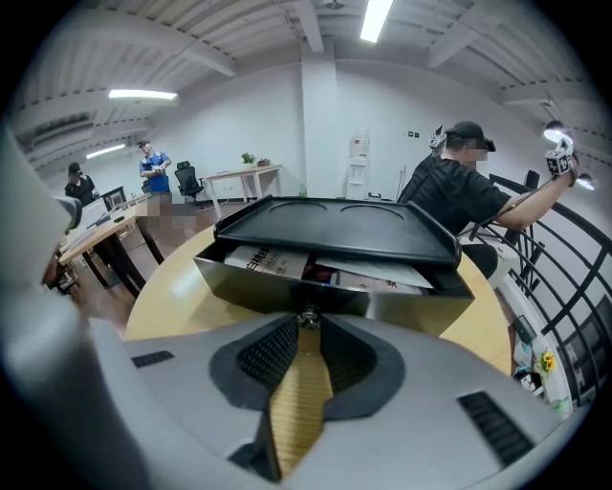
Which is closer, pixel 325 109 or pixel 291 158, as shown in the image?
pixel 325 109

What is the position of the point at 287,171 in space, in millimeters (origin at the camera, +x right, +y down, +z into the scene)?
(-360, -1326, 2576)

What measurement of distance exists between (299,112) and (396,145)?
5.583ft

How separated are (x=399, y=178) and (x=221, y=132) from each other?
3544 millimetres

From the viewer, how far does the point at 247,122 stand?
213.8cm

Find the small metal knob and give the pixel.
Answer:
(306, 317)

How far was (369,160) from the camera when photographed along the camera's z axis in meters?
2.10

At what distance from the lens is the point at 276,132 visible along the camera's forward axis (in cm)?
220.3

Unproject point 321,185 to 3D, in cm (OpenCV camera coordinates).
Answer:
(26.8, -97.5, 239.4)

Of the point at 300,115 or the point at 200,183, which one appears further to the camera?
the point at 200,183

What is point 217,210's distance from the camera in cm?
220.0

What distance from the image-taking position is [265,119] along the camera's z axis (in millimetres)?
2086

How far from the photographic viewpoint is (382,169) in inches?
84.02

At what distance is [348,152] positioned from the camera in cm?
212.6

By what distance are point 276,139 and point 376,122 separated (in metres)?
1.72

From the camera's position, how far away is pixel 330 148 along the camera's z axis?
205.1 centimetres

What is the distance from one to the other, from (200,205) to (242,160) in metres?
1.63

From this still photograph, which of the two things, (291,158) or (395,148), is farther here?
(291,158)
